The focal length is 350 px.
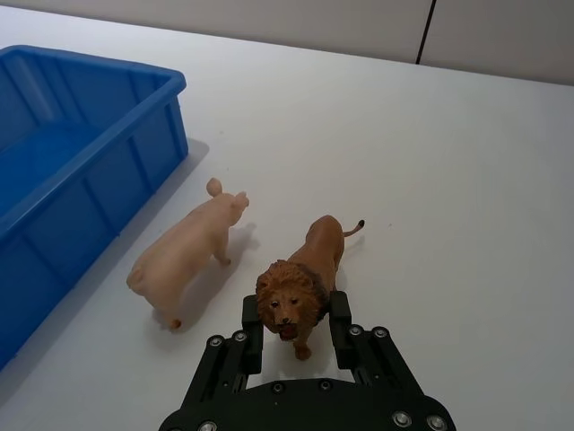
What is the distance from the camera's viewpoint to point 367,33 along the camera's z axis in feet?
1.482

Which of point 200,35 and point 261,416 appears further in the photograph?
point 200,35

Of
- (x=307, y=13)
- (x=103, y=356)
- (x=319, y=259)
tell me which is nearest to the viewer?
(x=319, y=259)

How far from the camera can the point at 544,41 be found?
0.396m

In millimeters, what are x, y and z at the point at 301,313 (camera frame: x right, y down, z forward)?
(7, 43, 156)

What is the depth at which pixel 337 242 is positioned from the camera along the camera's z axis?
0.642 feet

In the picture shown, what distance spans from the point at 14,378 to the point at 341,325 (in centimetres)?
17.9

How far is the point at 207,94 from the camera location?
0.399 m

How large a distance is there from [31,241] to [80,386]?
8.1 cm

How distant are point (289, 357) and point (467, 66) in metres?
0.427

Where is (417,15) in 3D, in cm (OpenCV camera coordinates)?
(15.8, -24.0, 41.9)

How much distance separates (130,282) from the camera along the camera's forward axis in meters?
0.182

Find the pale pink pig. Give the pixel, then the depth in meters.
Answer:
(183, 255), 0.189 meters

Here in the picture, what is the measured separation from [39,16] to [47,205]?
54.8 centimetres

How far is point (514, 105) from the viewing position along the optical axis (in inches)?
14.95

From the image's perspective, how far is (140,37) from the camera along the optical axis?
50.5 centimetres

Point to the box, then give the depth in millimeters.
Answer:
[100,66], 292 millimeters

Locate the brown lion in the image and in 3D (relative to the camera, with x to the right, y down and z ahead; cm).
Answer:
(309, 268), at (1.1, 2.5, 16.5)

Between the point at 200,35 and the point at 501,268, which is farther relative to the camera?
the point at 200,35

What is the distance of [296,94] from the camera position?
0.397m
